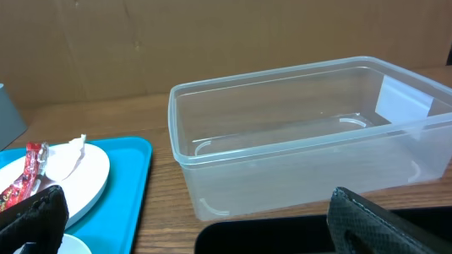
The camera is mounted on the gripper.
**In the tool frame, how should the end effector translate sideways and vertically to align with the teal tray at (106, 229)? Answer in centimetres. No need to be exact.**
left: 10 centimetres; down: 19 centimetres

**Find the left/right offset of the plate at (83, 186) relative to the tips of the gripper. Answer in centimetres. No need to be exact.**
left: 16 centimetres

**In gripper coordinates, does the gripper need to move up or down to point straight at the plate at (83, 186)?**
down

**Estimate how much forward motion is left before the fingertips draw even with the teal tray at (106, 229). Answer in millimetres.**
151 millimetres

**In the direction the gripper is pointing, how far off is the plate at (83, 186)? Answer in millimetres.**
218 millimetres

